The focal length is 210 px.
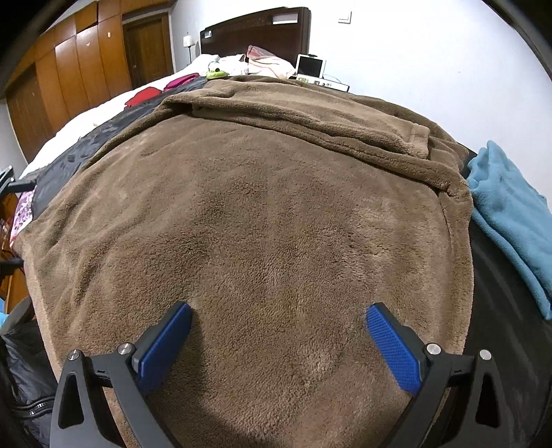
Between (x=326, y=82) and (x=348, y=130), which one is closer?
(x=348, y=130)

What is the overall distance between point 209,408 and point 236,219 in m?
0.116

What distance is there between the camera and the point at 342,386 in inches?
3.27

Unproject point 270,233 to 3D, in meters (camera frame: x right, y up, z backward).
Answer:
(-0.006, 0.006, -0.135)

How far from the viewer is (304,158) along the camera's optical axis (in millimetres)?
190

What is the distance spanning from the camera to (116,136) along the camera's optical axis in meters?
0.235

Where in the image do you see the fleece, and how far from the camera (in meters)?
(259, 224), 0.139 meters

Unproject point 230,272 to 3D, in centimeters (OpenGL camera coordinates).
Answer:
(-2.8, -1.7, -11.7)

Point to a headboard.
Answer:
(255, 27)

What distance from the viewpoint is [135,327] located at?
9.2cm

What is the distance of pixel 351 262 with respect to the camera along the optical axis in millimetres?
125

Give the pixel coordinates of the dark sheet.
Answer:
(500,327)

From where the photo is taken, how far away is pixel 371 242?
13.5 centimetres

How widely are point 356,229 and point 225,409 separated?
0.443 ft

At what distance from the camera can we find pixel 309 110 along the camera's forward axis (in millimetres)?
233

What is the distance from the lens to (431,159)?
0.205 metres

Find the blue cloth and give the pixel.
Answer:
(510, 214)

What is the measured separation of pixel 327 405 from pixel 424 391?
0.052 meters

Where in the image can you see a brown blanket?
(310, 127)

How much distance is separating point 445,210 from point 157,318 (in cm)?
24.5

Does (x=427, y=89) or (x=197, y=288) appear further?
(x=427, y=89)

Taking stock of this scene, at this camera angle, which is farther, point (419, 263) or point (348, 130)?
point (348, 130)
